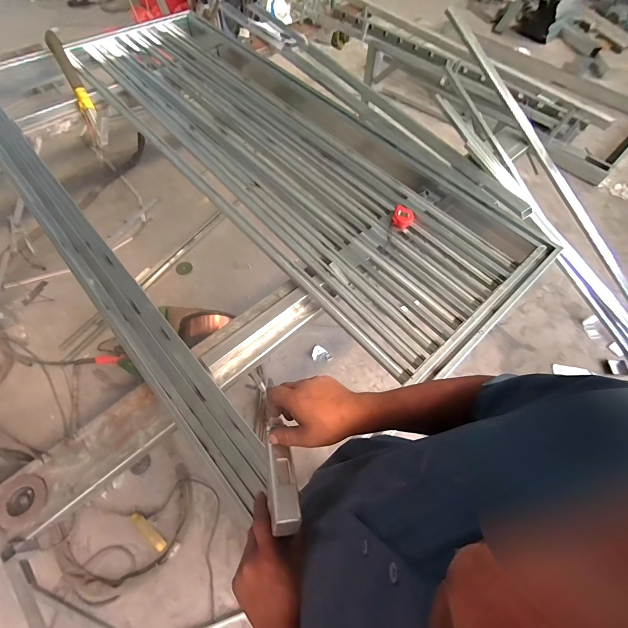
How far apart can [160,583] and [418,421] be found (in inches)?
55.12

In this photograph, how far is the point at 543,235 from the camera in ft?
4.331

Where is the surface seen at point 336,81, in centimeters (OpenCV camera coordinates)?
(11.3, -118.9, 164.4)

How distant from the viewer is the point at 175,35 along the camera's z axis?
175.0cm

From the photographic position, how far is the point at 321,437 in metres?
0.410

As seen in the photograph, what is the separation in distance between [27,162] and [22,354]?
997 millimetres

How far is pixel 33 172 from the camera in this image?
1.127m

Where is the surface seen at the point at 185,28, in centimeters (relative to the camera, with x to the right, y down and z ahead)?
(-73.9, -164.3, 185.0)

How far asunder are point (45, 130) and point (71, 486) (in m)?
1.514

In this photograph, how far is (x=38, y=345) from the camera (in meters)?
1.717

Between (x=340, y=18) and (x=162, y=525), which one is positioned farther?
(x=340, y=18)

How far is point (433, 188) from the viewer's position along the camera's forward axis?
1186mm

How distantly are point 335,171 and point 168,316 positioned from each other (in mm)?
918

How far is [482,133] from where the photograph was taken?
1362mm

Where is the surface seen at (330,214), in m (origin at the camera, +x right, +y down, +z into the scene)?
(0.056, -0.347, 1.118)

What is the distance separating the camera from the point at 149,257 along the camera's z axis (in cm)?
204.7

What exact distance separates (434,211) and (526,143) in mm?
786

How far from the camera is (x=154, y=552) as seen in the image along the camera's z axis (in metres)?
1.253

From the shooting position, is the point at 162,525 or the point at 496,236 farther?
the point at 162,525

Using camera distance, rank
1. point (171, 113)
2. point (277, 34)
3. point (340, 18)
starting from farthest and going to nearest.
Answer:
point (340, 18) > point (277, 34) > point (171, 113)

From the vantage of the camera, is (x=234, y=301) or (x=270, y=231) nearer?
(x=270, y=231)

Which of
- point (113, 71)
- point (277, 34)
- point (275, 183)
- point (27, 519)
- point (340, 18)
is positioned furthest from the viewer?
point (340, 18)

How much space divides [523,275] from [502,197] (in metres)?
0.436
